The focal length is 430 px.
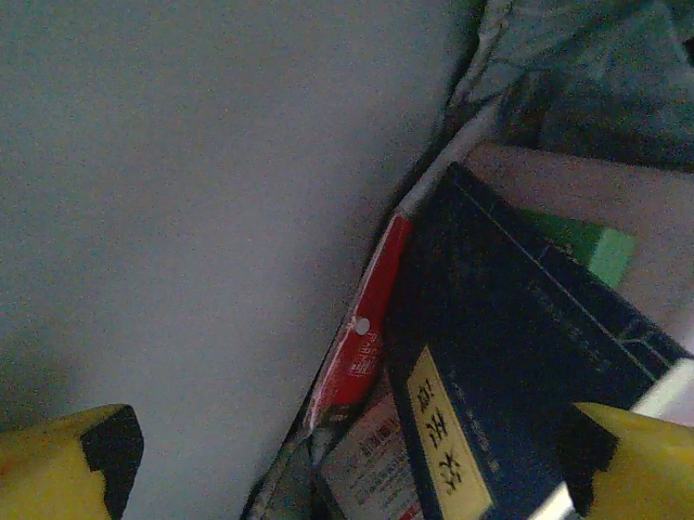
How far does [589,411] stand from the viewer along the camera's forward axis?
3.31 inches

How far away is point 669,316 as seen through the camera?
148 millimetres

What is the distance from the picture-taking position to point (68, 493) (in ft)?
0.234

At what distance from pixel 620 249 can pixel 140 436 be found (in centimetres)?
16.8

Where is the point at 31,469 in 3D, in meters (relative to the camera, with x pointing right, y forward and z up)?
(-0.048, 0.065, -0.031)

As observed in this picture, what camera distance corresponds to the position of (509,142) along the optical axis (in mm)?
238

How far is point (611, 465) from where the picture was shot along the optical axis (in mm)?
76

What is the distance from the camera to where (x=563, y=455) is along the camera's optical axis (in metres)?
0.092

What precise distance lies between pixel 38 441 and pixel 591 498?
0.103 meters

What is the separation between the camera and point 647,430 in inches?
2.96

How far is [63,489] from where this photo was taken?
70mm

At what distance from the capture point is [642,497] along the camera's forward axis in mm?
69

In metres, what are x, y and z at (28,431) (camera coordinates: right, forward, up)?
(-0.058, 0.077, -0.030)

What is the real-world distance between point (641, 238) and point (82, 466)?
185 millimetres

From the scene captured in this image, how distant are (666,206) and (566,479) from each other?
11.8cm

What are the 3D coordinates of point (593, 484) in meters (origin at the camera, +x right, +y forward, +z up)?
(0.048, 0.081, -0.042)

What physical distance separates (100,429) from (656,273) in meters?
0.178
